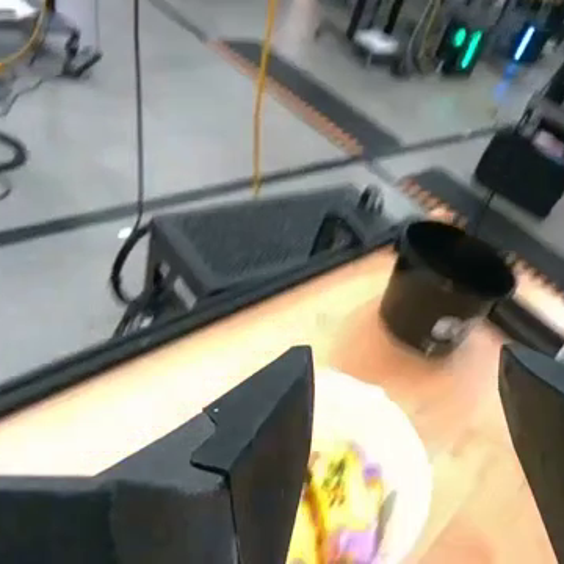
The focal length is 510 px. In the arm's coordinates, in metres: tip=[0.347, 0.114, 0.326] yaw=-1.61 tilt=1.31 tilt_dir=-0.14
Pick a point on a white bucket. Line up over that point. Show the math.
White bucket: pixel (353, 469)
Going straight down, the gripper lands: below the picture
Error right in the picture ≈ 0.082 m
Error up in the picture ≈ 0.150 m
Picture right, in the arm's axes = (cos(yaw), sin(yaw)) = (cos(-1.61), sin(-1.61)) = (-0.039, -0.999)
Picture up, in the arm's axes = (-sin(yaw), cos(yaw)) = (0.999, -0.039)
Move = error right × picture right + error up × picture up = 0.082 × (-0.039, -0.999) + 0.150 × (0.999, -0.039) = (0.147, -0.088) m
Goal = tip + move = (0.347, 0.114) + (0.147, -0.088) = (0.494, 0.026) m
Length of the move = √(0.147² + (-0.088)²) = 0.171 m
Lined up before the move (within 0.02 m)? 0.171 ≥ 0.02, so no
